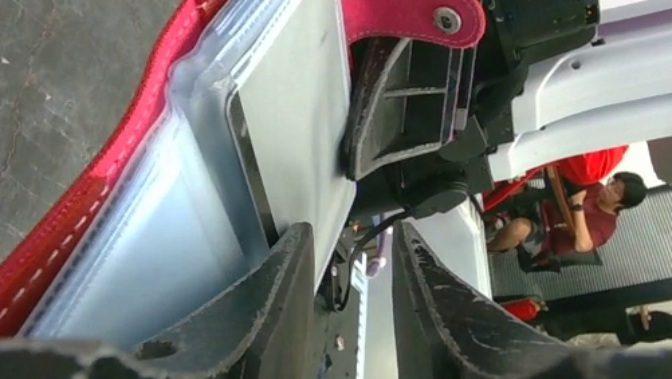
What distance is the spot at (412, 196) from the camera at? Answer: It's 452 millimeters away.
which is deeper the spot at (160, 178) or the spot at (54, 31) Answer: The spot at (54, 31) sits farther back.
For my depth test, please say which of the spot at (533, 351) and the spot at (246, 94) is the farther object. Answer: The spot at (246, 94) is further away.
Of the spot at (240, 106) and the spot at (610, 289), which is a longer way from the camera? Answer: The spot at (610, 289) is farther.
Measure the straight-line distance from the spot at (240, 106) to the spot at (160, 178). Answer: Roughly 20 millimeters in a straight line.
